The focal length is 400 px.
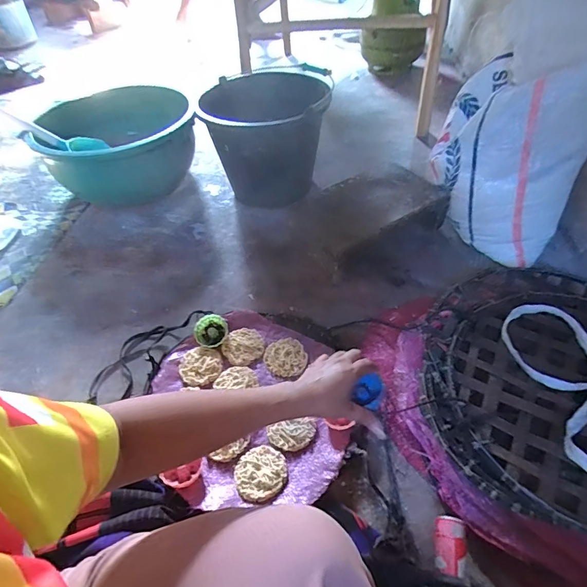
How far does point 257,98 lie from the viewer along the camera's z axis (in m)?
1.059

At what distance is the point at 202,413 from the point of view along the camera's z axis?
42.0cm

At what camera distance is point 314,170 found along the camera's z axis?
3.519ft

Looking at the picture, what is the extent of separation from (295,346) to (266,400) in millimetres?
269

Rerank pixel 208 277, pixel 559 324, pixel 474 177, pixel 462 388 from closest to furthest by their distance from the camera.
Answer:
pixel 462 388 → pixel 559 324 → pixel 474 177 → pixel 208 277

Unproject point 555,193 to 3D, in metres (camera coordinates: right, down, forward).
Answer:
(0.509, -0.194, 0.770)

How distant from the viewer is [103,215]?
107.9 centimetres

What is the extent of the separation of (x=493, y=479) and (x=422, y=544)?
0.127m

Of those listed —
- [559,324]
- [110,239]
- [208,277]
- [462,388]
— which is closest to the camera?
[462,388]

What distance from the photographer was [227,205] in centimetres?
105.8

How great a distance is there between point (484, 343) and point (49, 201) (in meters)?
1.182

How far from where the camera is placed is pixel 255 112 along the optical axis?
43.85 inches

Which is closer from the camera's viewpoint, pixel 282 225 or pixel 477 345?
pixel 477 345

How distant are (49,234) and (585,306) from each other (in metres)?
1.188

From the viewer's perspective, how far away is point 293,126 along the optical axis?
888 mm

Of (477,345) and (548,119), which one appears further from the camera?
(548,119)

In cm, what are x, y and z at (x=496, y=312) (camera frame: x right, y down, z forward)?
(33.8, 3.1, 65.7)

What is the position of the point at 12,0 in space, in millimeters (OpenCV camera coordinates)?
(-1312, -1365, 1844)

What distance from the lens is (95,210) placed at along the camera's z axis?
3.582 ft

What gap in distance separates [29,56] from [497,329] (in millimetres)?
2295

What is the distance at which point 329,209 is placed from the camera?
866 mm

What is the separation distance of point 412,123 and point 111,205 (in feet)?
3.090

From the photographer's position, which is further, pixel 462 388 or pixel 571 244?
pixel 571 244
